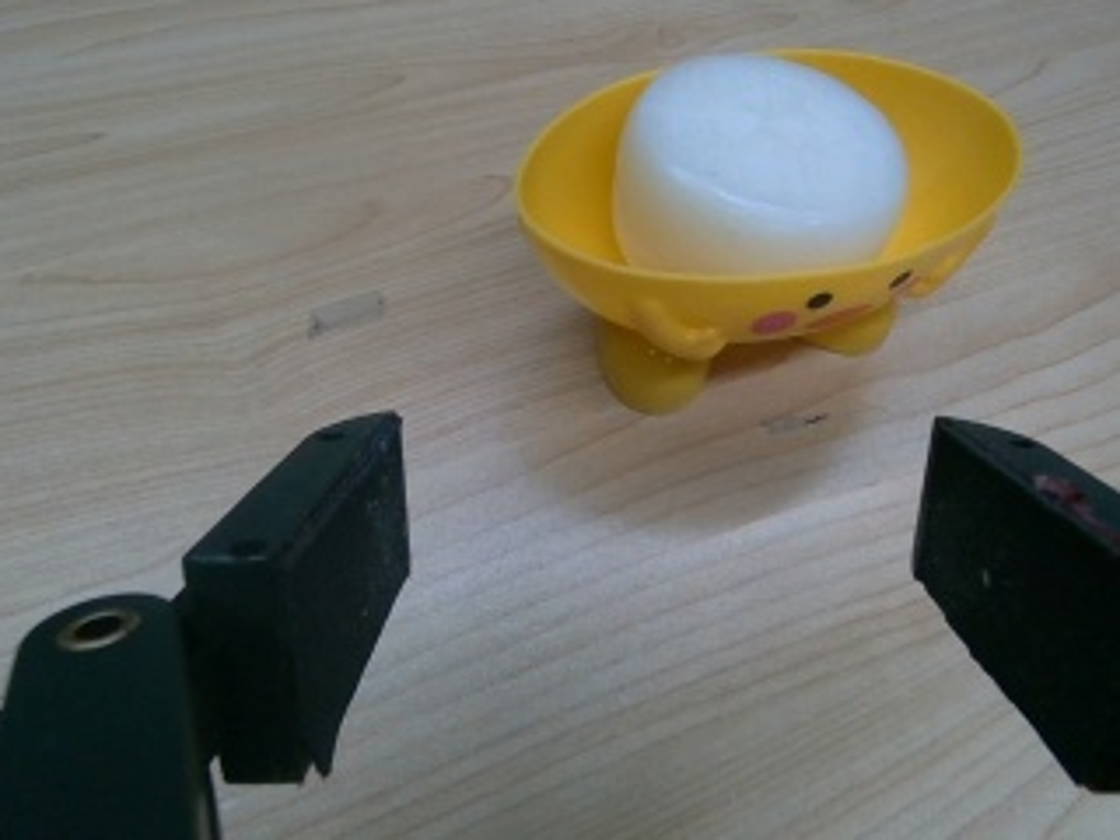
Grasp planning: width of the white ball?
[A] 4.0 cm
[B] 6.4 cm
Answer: B
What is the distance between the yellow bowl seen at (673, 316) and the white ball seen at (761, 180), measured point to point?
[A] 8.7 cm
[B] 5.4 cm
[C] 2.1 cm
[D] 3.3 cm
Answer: D
